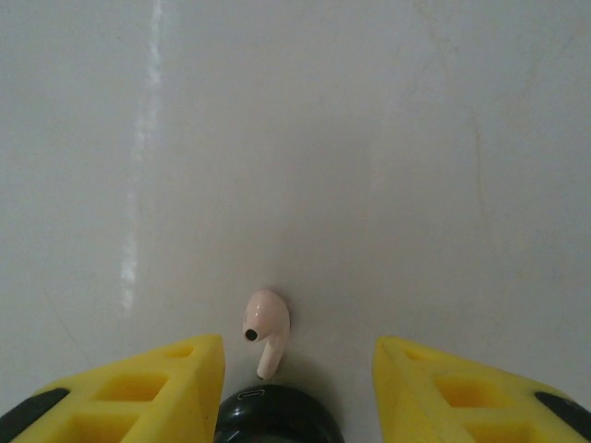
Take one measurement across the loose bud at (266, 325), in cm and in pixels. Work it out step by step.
Physical size ≈ 3.0 cm
Endpoints: (258, 375), (273, 290)
Size in pixels = √((273 - 258)² + (375 - 290)²) = 86 px
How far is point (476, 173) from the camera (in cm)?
10.9
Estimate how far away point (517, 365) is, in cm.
11.9
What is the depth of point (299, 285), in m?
0.12
